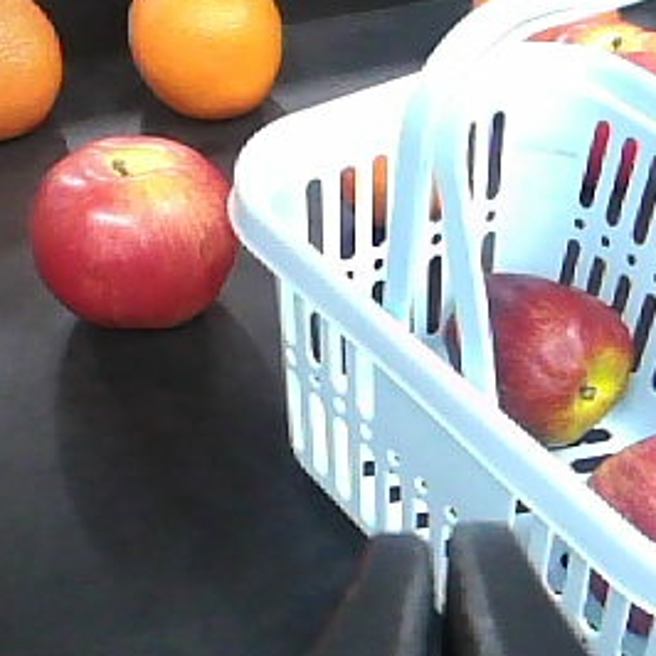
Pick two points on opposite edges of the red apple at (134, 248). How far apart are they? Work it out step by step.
True size: about 9.1 cm
Edges: (134, 136), (134, 326)
Size in the image = 326 - 136 = 190 px
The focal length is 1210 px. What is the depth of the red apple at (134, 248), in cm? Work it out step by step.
Depth = focal length * true size / size in the image = 1210 * 9.1 / 190 = 58.0 cm
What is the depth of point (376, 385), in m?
0.42
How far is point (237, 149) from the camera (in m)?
0.72
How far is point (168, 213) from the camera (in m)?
0.55
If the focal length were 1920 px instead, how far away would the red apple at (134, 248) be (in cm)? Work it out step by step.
Depth = focal length * true size / size in the image = 1920 * 9.1 / 190 = 92.0 cm
